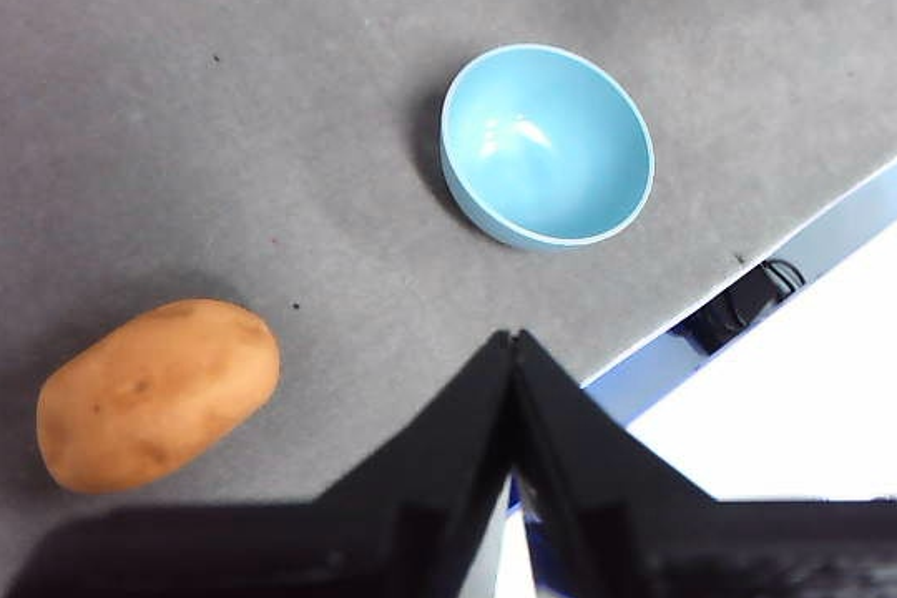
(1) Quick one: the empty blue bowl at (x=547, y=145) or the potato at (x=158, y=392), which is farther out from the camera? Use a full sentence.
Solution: Depth comparison of the potato at (x=158, y=392) and the empty blue bowl at (x=547, y=145): the farther is the empty blue bowl.
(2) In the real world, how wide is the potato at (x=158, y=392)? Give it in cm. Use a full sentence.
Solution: A gripper closing on the potato at (x=158, y=392) needs an opening of about 6.1 cm.
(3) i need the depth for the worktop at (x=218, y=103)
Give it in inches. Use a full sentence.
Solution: Seen from the camera, the worktop at (x=218, y=103) lies at a depth of 15.9 in.
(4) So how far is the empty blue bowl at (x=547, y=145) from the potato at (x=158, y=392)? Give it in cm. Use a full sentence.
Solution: From the empty blue bowl at (x=547, y=145) to the potato at (x=158, y=392) it is 25.3 cm.
